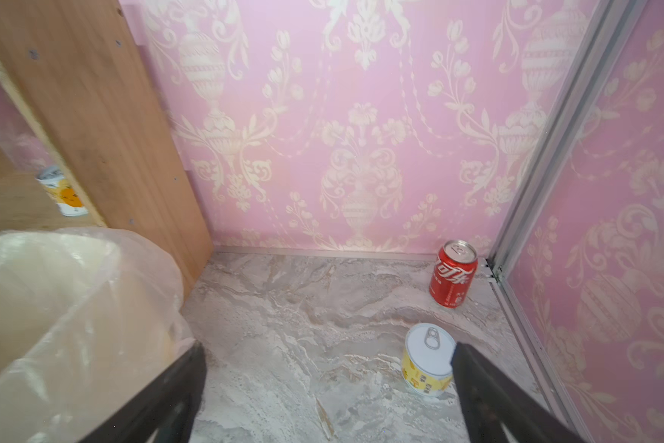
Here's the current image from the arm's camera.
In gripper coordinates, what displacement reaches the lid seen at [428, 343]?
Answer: right 150mm, down 241mm, forward 199mm
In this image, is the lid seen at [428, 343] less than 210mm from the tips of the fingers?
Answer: no
